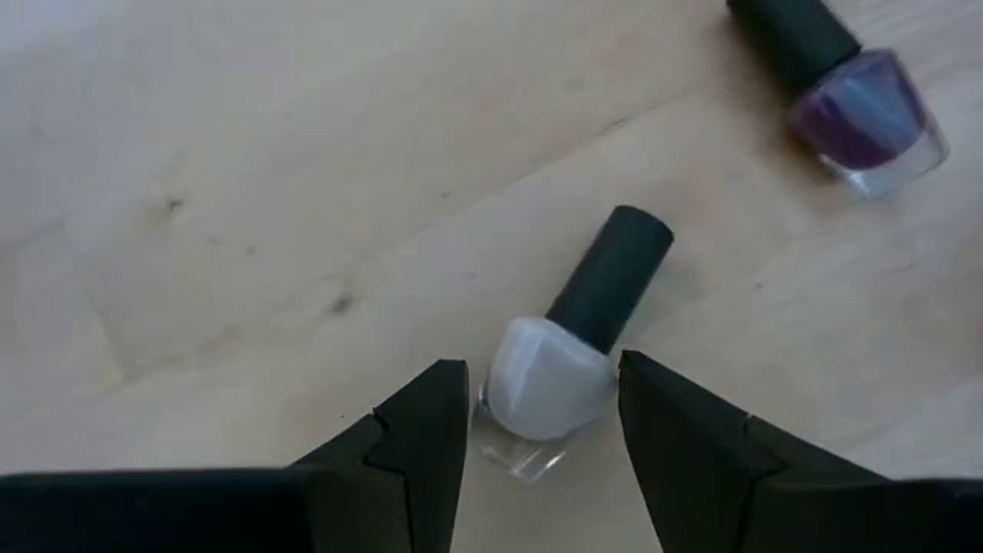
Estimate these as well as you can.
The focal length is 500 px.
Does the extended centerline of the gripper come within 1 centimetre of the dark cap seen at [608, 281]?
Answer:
no
